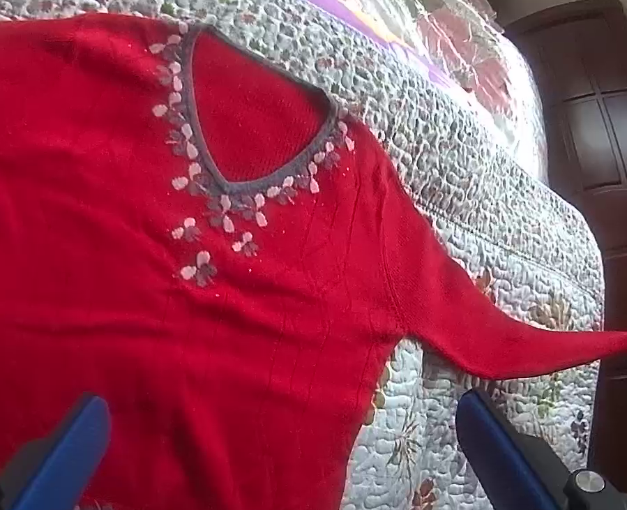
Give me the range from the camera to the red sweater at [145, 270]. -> From where the picture was taken, the red sweater at [145, 270] is about 32.4 centimeters away.
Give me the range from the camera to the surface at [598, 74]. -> From where the picture was taken, the surface at [598, 74] is about 113.5 centimeters away.
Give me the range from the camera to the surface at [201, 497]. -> From where the picture was taken, the surface at [201, 497] is about 30.9 centimeters away.
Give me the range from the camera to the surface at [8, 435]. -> From where the picture was taken, the surface at [8, 435] is about 23.8 centimeters away.
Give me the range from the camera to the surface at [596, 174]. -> From where the picture was taken, the surface at [596, 174] is about 107.5 centimeters away.
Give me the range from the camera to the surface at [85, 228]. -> From where the picture was taken, the surface at [85, 228] is about 30.0 centimeters away.
